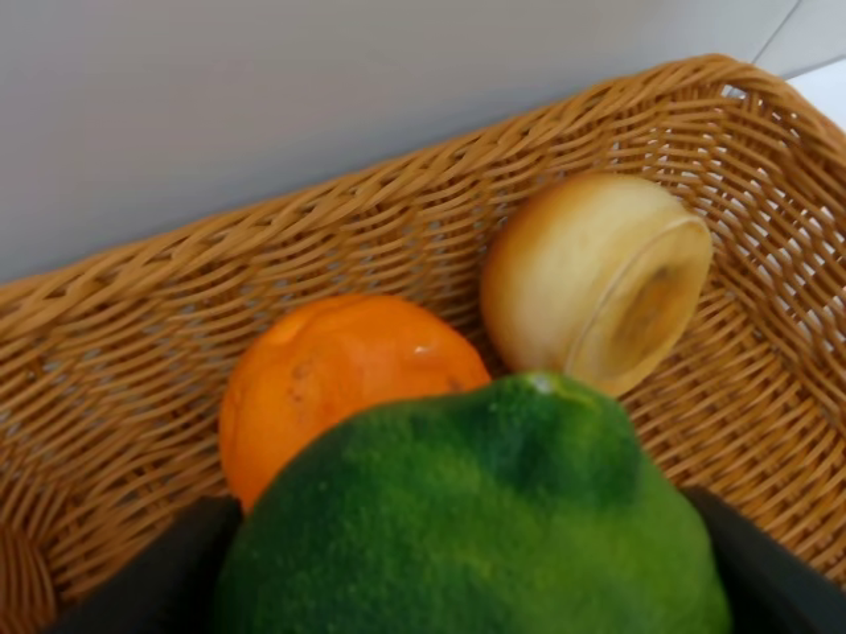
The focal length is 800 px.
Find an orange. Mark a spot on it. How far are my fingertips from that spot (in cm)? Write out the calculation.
Where the fingertips would meet: pixel (451, 517), depth ≈ 12.4 cm
Orange: pixel (337, 377), depth ≈ 18.8 cm
Ahead = object depth − fingertip depth = 18.8 − 12.4 = 6.4 cm
Right of the fingertips ≈ -2.5 cm
Down from the fingertips ≈ -1.7 cm
Straight-line distance = √(ahead² + right² + down²) = √(6.4² + (-2.5)² + (-1.7)²) = 7.1 cm
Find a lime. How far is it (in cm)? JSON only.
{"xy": [476, 530], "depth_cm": 7.8}
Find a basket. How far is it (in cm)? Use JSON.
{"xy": [120, 332], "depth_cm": 20.3}
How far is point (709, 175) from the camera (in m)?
0.271
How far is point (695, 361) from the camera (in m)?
0.265
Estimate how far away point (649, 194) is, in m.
0.213
